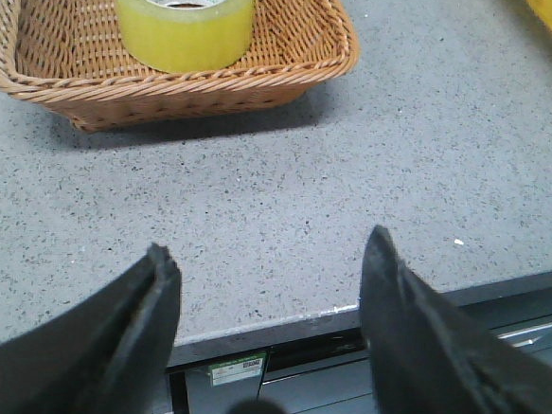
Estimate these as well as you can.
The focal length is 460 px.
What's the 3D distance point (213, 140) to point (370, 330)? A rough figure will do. Approximately 26 cm
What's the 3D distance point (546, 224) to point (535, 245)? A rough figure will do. Approximately 2 cm
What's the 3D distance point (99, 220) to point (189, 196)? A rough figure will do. Approximately 6 cm
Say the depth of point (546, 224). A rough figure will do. Approximately 33 cm
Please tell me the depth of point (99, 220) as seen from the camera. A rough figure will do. Approximately 31 cm
